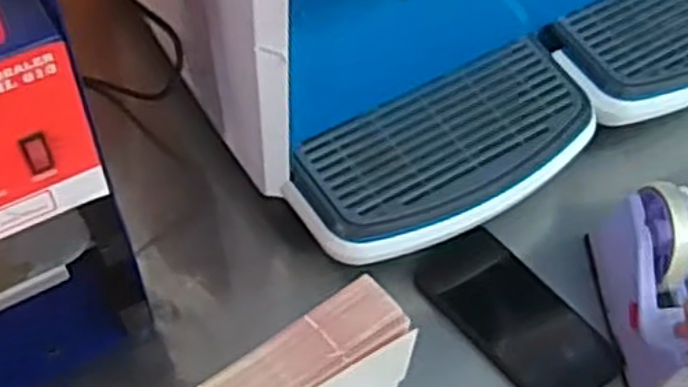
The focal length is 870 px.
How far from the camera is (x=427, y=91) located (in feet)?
2.422

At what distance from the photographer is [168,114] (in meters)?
0.815

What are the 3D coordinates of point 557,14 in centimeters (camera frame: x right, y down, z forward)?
(19.2, -16.0, 79.4)

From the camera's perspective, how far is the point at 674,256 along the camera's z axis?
0.647 meters

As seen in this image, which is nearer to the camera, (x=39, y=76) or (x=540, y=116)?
(x=39, y=76)

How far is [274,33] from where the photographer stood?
52.6 cm

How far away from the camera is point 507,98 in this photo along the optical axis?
2.401 ft

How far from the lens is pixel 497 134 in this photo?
714mm

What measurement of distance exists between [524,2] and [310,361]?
558 mm

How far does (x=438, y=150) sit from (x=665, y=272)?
0.645 feet

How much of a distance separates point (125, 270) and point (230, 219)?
0.864 feet

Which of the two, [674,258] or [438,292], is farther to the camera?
[438,292]

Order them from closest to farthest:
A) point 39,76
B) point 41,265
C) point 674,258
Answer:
point 39,76
point 41,265
point 674,258

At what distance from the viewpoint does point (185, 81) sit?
29.98 inches

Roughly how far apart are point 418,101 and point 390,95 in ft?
0.082

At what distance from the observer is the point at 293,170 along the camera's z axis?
68.0 cm

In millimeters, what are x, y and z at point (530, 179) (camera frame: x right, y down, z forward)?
(150, -11, 702)

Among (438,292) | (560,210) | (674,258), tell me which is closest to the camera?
(674,258)

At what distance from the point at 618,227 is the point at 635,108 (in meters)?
0.121

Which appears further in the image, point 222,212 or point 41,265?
point 222,212

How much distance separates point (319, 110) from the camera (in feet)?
2.293

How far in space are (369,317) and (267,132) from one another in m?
0.322

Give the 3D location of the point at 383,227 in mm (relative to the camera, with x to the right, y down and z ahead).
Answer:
(30, 26, 667)
